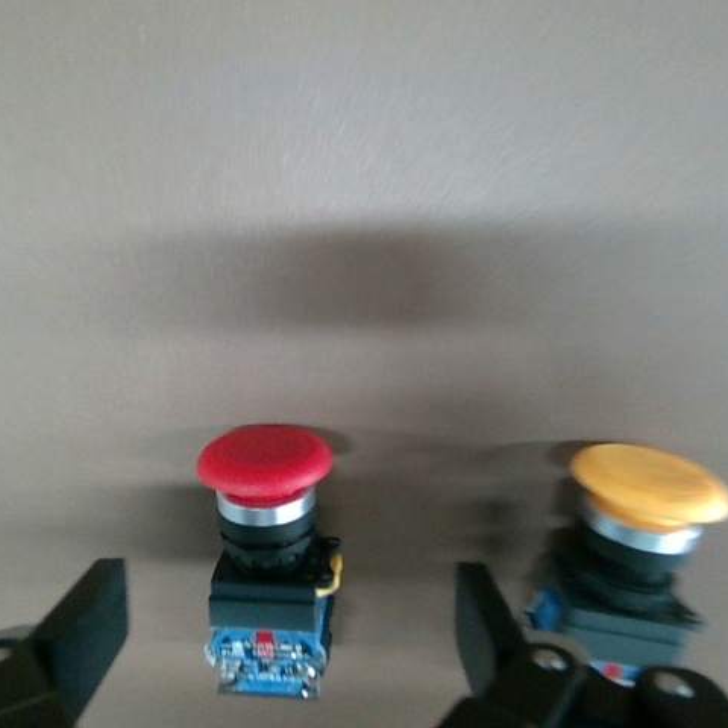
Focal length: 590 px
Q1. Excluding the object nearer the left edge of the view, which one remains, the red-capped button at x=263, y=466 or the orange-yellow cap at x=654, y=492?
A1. The orange-yellow cap

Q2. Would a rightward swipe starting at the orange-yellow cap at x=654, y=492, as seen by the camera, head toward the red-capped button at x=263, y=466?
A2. No

